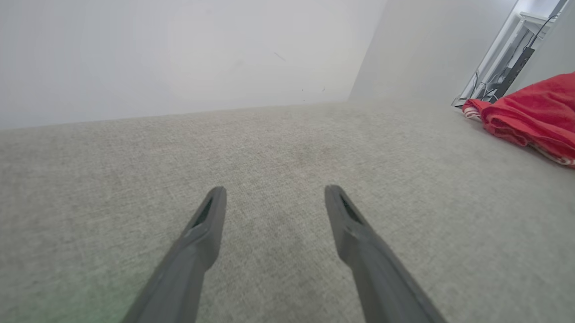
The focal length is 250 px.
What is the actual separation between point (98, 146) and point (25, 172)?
0.121 feet

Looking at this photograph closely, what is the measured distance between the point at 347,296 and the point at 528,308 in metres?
0.090

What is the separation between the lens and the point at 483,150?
0.252 metres

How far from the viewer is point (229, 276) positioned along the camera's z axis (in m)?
0.096

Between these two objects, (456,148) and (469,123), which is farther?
(469,123)

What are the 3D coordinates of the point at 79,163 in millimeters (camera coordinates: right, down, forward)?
(-116, 1, 129)

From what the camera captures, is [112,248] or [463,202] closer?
[112,248]

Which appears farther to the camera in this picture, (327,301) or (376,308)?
(327,301)

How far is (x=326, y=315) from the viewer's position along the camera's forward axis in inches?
3.62

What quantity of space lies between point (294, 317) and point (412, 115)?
280 mm

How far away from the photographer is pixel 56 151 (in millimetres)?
134

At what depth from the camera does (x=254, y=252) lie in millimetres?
106

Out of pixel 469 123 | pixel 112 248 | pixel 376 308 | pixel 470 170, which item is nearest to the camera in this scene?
pixel 376 308

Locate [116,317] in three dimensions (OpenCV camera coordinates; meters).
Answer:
(-0.057, 0.052, 0.077)

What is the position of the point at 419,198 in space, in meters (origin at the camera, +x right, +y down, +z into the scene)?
(0.083, 0.023, 0.160)

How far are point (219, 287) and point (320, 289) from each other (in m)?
0.039

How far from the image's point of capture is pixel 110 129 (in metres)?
0.161

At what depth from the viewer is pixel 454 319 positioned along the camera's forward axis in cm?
10.1

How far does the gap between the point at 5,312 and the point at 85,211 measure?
0.146 ft

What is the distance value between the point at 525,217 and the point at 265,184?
179mm

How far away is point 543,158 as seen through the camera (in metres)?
0.276

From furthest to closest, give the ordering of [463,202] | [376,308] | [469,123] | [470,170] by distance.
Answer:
[469,123]
[470,170]
[463,202]
[376,308]

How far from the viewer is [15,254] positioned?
0.279 feet
